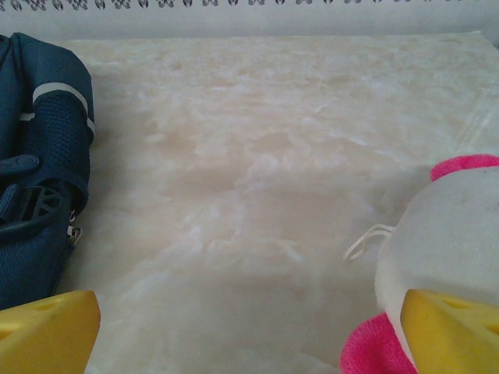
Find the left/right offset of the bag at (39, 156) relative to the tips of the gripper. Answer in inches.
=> 5.1in left
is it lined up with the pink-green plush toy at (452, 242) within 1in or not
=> nope
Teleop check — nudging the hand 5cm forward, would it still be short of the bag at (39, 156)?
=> yep
